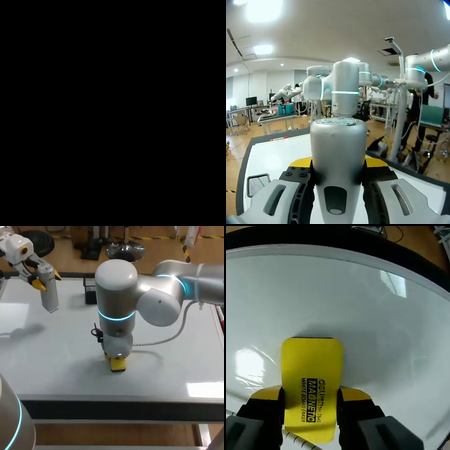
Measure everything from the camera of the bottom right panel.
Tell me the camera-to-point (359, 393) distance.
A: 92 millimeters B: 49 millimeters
A
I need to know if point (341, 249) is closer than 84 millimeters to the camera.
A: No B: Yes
A
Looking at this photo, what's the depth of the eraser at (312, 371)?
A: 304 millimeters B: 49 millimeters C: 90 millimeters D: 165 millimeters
C
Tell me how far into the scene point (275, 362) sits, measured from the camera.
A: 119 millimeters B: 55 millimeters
A
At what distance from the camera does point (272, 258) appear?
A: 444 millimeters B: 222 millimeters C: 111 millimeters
C
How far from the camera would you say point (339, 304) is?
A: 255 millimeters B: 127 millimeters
B
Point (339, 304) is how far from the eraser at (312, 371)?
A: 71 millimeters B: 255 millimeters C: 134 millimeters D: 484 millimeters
A
